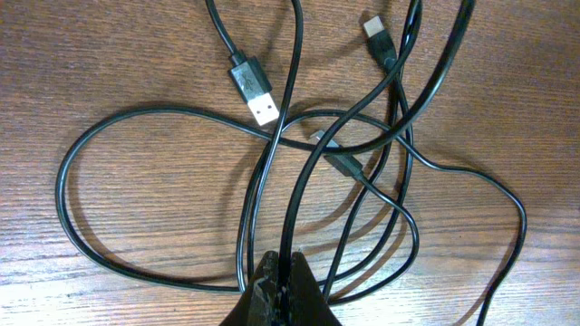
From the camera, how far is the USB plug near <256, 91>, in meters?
~0.138m.
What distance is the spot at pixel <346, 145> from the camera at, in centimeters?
~15.8cm.
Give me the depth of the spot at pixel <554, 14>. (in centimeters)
~16.5cm.
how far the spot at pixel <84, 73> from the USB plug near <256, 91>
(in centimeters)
~7.6cm.
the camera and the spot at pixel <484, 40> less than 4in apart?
No.
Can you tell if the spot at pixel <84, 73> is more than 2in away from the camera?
Yes.
